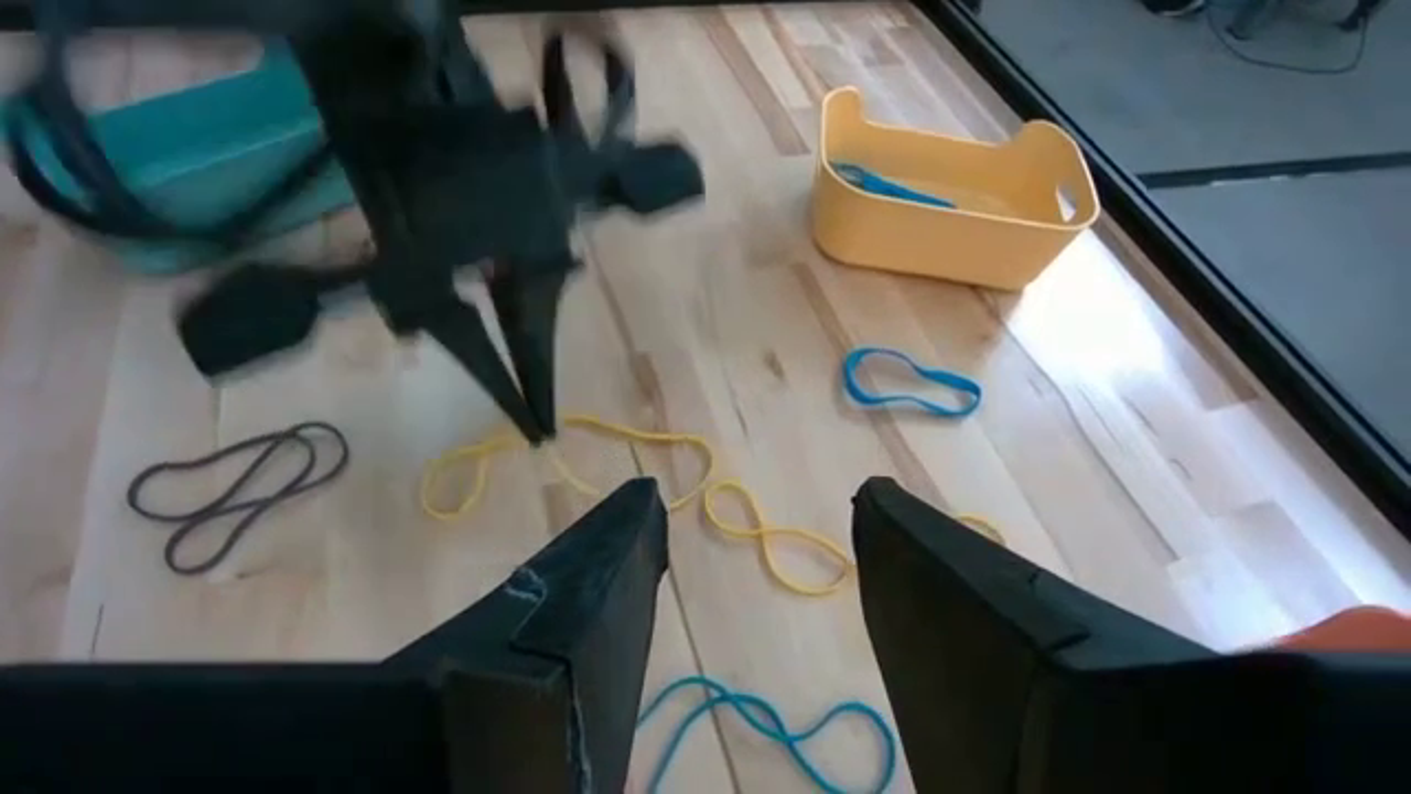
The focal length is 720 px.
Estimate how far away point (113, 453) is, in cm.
30.2
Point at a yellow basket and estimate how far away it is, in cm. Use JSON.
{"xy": [1017, 186], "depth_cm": 45.4}
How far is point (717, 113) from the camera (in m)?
0.502
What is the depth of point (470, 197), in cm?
21.1
